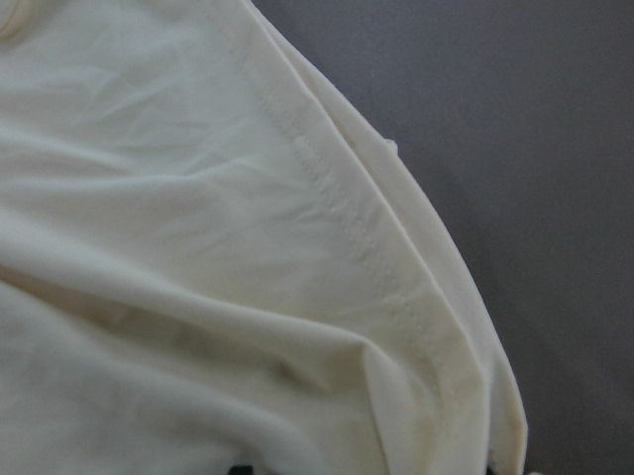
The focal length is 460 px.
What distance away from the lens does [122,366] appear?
0.175 m

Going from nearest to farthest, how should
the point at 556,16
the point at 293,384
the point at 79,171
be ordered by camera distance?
the point at 293,384
the point at 556,16
the point at 79,171

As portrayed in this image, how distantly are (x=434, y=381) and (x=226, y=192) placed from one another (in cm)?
11.0

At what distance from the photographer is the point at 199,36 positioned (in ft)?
0.747

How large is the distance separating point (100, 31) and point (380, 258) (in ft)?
0.655

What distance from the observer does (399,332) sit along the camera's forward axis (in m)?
0.160

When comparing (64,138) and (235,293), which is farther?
(64,138)

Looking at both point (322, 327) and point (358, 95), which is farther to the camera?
point (358, 95)

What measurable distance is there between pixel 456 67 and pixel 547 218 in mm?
73

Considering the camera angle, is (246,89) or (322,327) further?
(246,89)

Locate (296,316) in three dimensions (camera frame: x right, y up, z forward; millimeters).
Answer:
(-8, -29, 166)

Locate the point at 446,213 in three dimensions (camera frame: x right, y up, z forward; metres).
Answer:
(0.047, 0.008, 0.170)

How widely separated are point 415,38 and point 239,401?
165mm

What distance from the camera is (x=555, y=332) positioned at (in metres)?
0.148

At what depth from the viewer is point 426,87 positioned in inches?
7.47

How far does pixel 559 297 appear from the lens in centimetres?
15.2

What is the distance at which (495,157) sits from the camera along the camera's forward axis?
173mm

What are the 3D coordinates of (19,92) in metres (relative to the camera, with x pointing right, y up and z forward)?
(-0.160, 0.077, 0.245)

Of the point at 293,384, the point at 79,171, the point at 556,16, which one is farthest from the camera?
the point at 79,171

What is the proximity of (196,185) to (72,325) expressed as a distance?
0.247ft

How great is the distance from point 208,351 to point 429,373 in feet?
0.262

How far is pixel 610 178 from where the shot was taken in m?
0.161

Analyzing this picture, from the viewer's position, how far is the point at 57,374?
0.591ft
